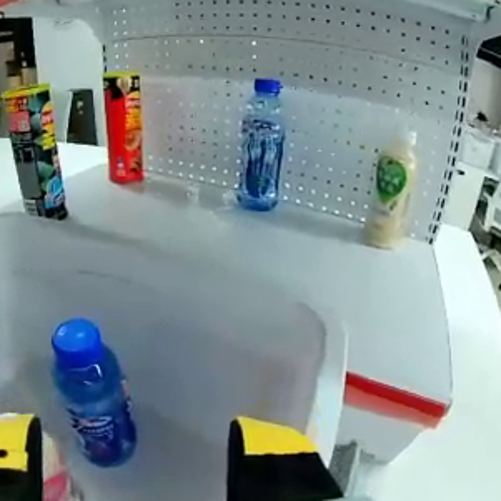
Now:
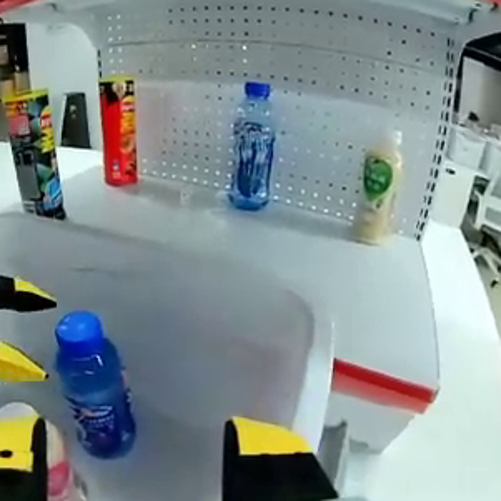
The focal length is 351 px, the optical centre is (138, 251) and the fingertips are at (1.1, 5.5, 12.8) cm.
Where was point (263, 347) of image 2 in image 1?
[272, 357]
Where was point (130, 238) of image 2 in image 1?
[133, 240]
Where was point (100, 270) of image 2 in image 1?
[102, 274]
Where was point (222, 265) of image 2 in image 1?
[229, 269]
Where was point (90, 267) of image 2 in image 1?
[91, 270]
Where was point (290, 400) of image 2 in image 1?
[301, 413]
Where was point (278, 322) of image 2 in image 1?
[288, 331]
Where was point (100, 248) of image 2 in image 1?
[102, 251]
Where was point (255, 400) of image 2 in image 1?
[263, 408]
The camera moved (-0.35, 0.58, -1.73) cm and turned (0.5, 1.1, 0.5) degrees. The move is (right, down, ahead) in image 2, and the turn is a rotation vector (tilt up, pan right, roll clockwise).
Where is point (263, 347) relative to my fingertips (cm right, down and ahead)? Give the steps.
In image 1: (272, 357)
Lens distortion: too large to triangulate
Depth by eye ≈ 29.8 cm
Right of the camera ≈ 11.4 cm
Down from the camera ≈ 8.7 cm
Offset = (right, down, depth) - fingertips = (11.4, 8.7, 29.8) - (1.1, 5.5, 12.8) = (10.3, 3.2, 17.0) cm
Between the fingers? no
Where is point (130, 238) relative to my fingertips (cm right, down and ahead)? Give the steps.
In image 1: (133, 240)
Lens distortion: small
With the camera's turn undone = (133, 240) rotated by (-0.5, -1.1, -0.5) degrees = (126, 243)
Parallax in y = 243 - 238 = 5 px, too small to triangulate
Depth by eye ≈ 36.1 cm
Right of the camera = (x - centre x) · depth / focal length = (130 - 138) · 36.1 / 351 = -0.8 cm
Down from the camera = (y - centre y) · depth / focal length = (238 - 251) · 36.1 / 351 = -1.3 cm
Offset = (right, down, depth) - fingertips = (-0.8, -1.3, 36.1) - (1.1, 5.5, 12.8) = (-1.9, -6.8, 23.3) cm
Between the fingers? no
